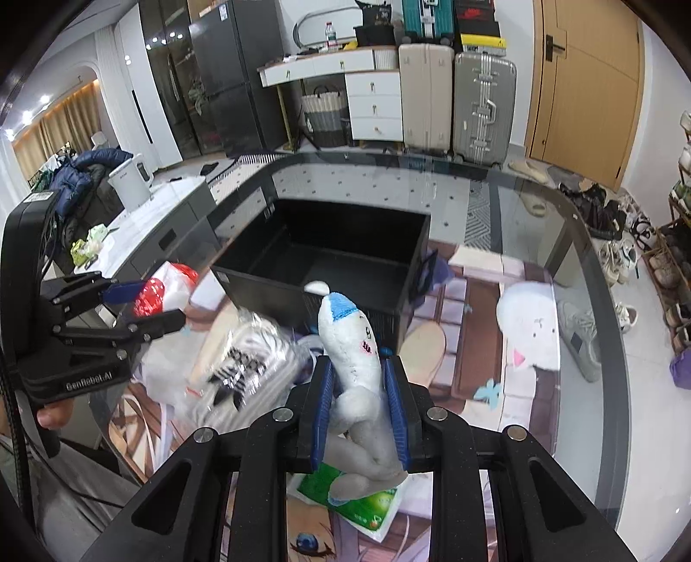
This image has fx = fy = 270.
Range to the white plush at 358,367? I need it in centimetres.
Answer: 10.6 cm
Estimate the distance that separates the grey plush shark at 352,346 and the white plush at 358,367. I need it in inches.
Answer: 0.4 in
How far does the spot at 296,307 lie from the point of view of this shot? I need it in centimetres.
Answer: 20.7 cm
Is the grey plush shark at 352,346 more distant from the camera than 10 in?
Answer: No
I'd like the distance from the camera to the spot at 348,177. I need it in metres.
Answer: 0.541 m
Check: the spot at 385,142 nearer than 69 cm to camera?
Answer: No
